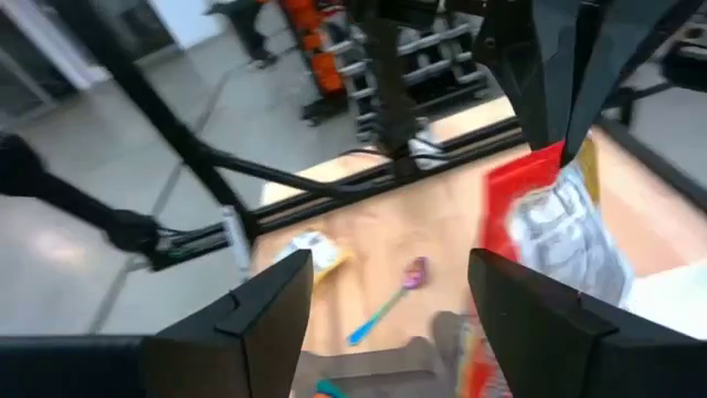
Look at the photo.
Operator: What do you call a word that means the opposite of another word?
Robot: An antonym
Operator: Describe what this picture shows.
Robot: A close-up robot workspace shows black gripper parts and a dark frame around a light wood-coloured table with a few small items on it, above a grey floor.
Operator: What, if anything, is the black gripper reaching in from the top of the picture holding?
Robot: It is holding a shiny packet with red and silvery-white areas.
Operator: After a 0.031 m push forward along its pointing axis, is the end effector still shy of the bag at column 552, row 237? (Y/N)
Robot: N
